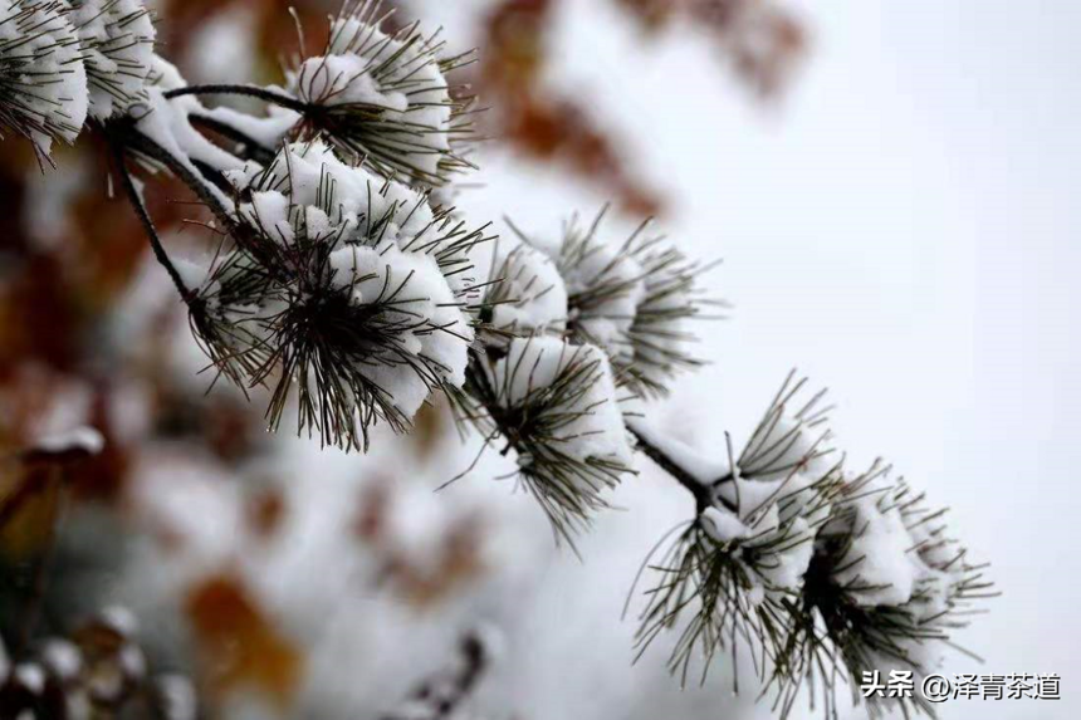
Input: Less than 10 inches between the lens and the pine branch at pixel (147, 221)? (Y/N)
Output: N
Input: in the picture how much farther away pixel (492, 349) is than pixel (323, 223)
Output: Pixel (492, 349) is farther by 3.7 inches.
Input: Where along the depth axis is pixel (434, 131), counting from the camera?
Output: 27.9 inches, roughly.
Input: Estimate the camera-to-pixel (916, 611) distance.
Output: I'd say 26.9 inches.
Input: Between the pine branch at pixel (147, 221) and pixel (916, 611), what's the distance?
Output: My estimate is 16.1 inches.
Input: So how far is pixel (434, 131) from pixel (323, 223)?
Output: I'd say 5.1 inches.
